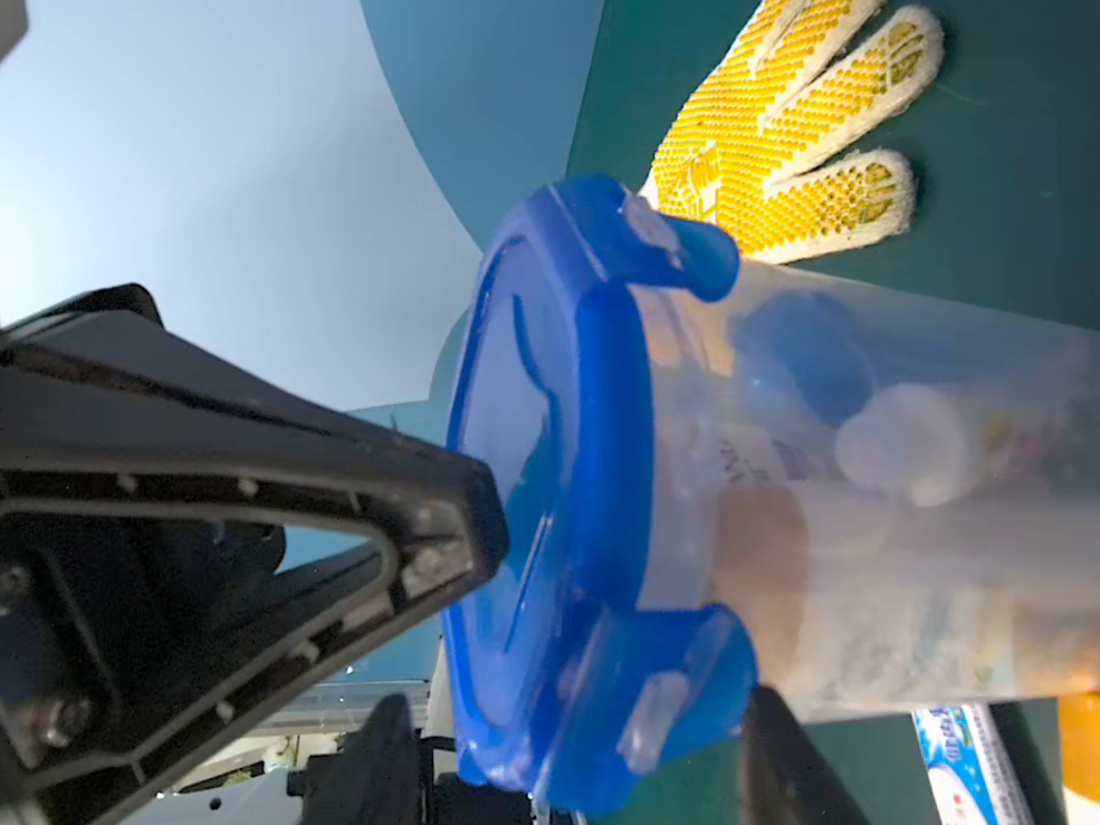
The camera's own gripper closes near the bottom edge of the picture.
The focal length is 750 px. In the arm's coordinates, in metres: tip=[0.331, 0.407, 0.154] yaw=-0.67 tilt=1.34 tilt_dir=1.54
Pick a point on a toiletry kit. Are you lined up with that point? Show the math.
Toiletry kit: pixel (902, 444)
Going straight down, the gripper lands at: (613, 745)
Gap right in the image ≈ 0.012 m
Gap up in the image ≈ 0.039 m
Image right, in the arm's axes = (cos(yaw), sin(yaw)) = (cos(-0.67), sin(-0.67)) = (0.784, -0.621)
Image up, in the arm's axes = (-sin(yaw), cos(yaw)) = (0.621, 0.784)
Move = gap right * image right + gap up * image up = 0.012 * (0.784, -0.621) + 0.039 * (0.621, 0.784) = (0.034, 0.023) m
Goal = tip + move = (0.331, 0.407) + (0.034, 0.023) = (0.365, 0.430) m
Distance to move = sqrt(0.034^2 + 0.023^2) = 0.041 m
Lined up (within 0.02 m)? 0.041 >= 0.02, so no
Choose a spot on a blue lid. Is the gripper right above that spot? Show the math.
Blue lid: pixel (532, 408)
Going straight down, the gripper lands at: (613, 745)
Gap right in the image ≈ -0.002 m
Gap up in the image ≈ 0.042 m
Image right, in the arm's axes = (cos(yaw), sin(yaw)) = (cos(-0.67), sin(-0.67)) = (0.784, -0.621)
Image up, in the arm's axes = (-sin(yaw), cos(yaw)) = (0.621, 0.784)
Move = gap right * image right + gap up * image up = -0.002 * (0.784, -0.621) + 0.042 * (0.621, 0.784) = (0.025, 0.034) m
Goal = tip + move = (0.331, 0.407) + (0.025, 0.034) = (0.356, 0.441) m
Distance to move = sqrt(0.025^2 + 0.034^2) = 0.042 m
Lined up (within 0.02 m)? 0.042 >= 0.02, so no
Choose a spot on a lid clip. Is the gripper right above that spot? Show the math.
Lid clip: pixel (657, 709)
Going straight down, the gripper lands at: (613, 745)
Gap right in the image ≈ 0.005 m
Gap up in the image ≈ 0.004 m
Image right, in the arm's axes = (cos(yaw), sin(yaw)) = (cos(-0.67), sin(-0.67)) = (0.784, -0.621)
Image up, in the arm's axes = (-sin(yaw), cos(yaw)) = (0.621, 0.784)
Move = gap right * image right + gap up * image up = 0.005 * (0.784, -0.621) + 0.004 * (0.621, 0.784) = (0.006, 0.000) m
Goal = tip + move = (0.331, 0.407) + (0.006, 0.000) = (0.337, 0.407) m
Distance to move = sqrt(0.006^2 + 0.000^2) = 0.006 m
Lined up (within 0.02 m)? 0.006 < 0.02, so yes
